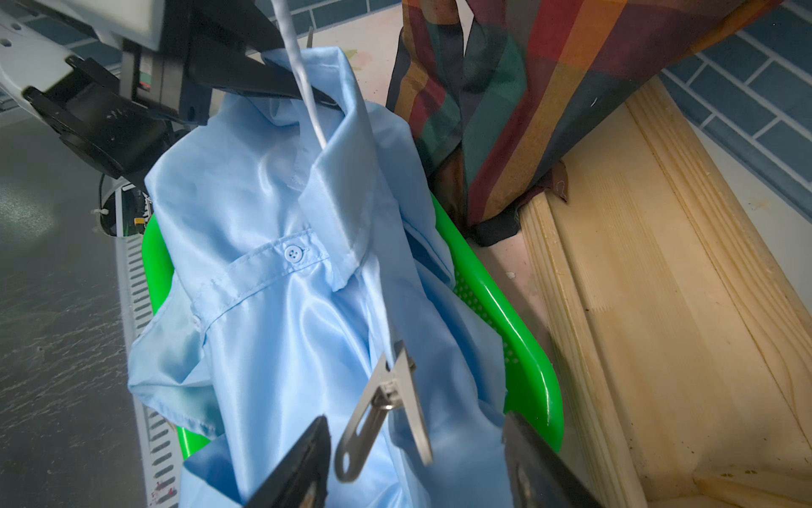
[request] need to line the fingers up with the green basket @ <527, 352>, which way, left or right? Reply in plain English.
[reply] Compared with the jaws, the green basket @ <527, 352> is off to the right.
[request] Which way, and how far, should the hand shift sideways to be centered on the light blue shirt @ <272, 308> (centimetres)? No need to be exact. Reply in plain English.
[reply] To line the gripper up with the light blue shirt @ <272, 308>, it needs to move 9 centimetres left.
[request] What's the range from the camera to the green basket @ <527, 352> (centimetres)? No need to be exact. Reply in plain English.
[reply] The estimated depth of the green basket @ <527, 352> from the camera is 23 centimetres.
[request] How far in front of the end effector tip, along its axis, is the light blue shirt @ <272, 308> (centimetres)? No need to be exact. Reply in plain English.
[reply] Looking down the gripper's axis, the fingertips are behind the light blue shirt @ <272, 308> by 9 centimetres.
